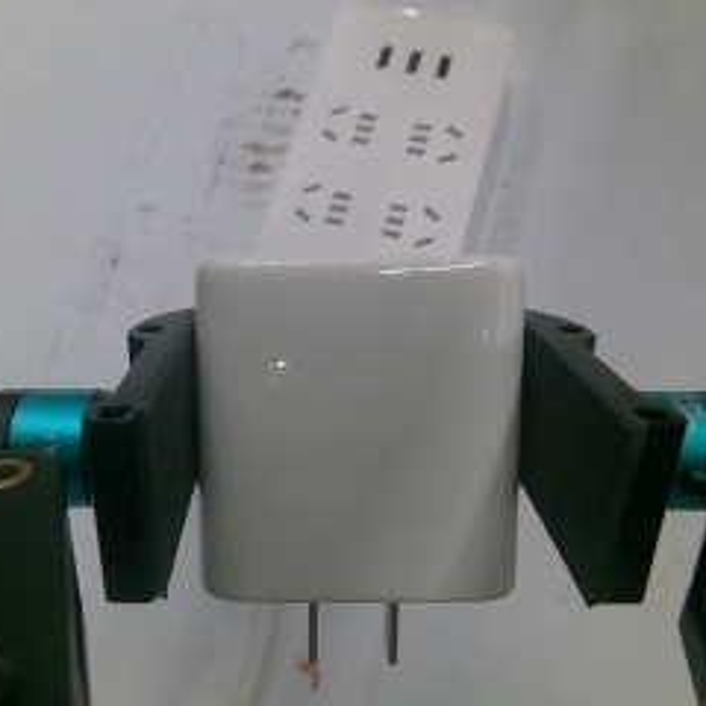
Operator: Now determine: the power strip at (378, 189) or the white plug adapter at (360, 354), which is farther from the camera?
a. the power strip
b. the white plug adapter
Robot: a
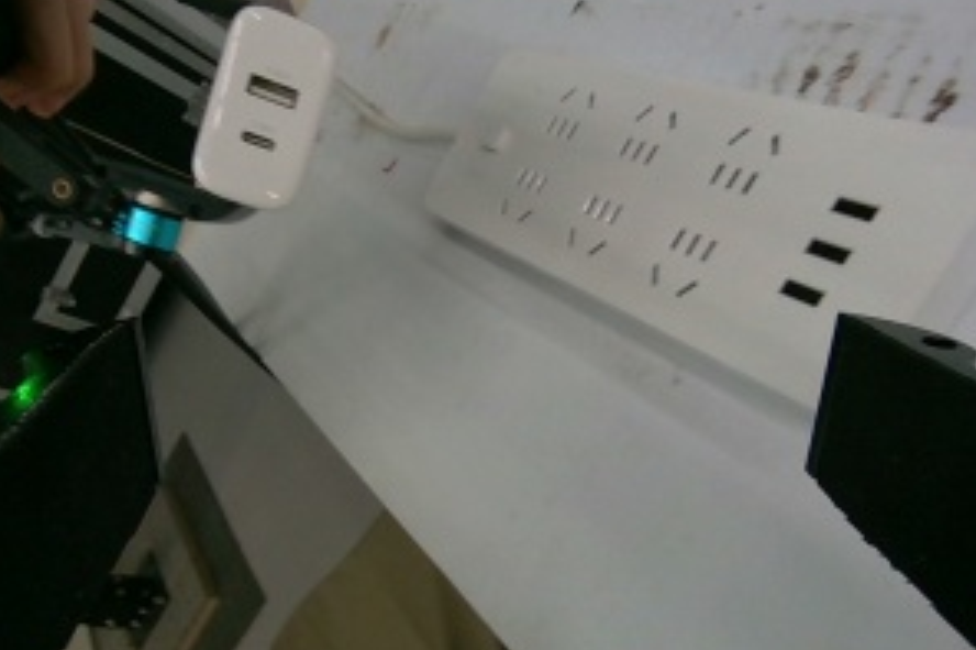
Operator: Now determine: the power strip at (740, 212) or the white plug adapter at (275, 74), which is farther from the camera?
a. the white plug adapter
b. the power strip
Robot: b
